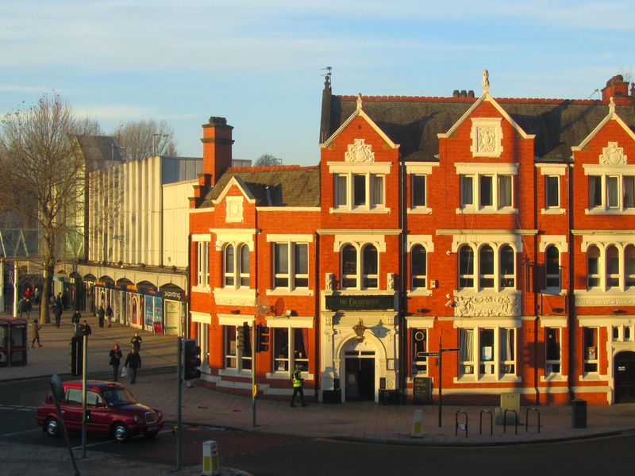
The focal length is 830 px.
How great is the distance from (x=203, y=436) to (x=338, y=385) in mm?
8081

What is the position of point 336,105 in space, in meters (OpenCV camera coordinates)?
(0.87, -5.91, 37.31)

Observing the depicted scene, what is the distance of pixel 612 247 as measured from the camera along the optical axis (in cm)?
3503

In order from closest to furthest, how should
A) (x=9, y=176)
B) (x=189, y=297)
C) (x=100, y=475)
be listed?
(x=100, y=475), (x=189, y=297), (x=9, y=176)

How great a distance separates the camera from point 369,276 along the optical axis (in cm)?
3438

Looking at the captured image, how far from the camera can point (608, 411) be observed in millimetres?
32938

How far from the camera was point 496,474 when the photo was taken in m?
21.6

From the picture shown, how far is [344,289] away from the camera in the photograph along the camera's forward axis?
3422 centimetres

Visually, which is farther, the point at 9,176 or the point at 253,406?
the point at 9,176

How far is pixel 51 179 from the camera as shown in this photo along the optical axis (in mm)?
59719

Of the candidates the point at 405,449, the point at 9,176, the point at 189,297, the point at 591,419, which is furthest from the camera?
the point at 9,176

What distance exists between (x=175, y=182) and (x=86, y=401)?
105 feet

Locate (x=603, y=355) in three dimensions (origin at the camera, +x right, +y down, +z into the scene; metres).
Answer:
(11.88, 4.89, 34.66)

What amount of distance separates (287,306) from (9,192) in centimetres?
3270

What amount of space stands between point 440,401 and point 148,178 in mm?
35750

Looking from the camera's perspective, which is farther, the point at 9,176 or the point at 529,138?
the point at 9,176

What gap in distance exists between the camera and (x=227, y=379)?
1419 inches

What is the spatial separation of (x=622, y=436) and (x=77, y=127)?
47.3 m

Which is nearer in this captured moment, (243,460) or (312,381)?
(243,460)

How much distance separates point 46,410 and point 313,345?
454 inches

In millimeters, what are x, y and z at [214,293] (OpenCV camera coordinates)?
(-4499, 2449, 36531)

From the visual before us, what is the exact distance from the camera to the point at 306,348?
3462 cm

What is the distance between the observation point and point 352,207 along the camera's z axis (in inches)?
1348
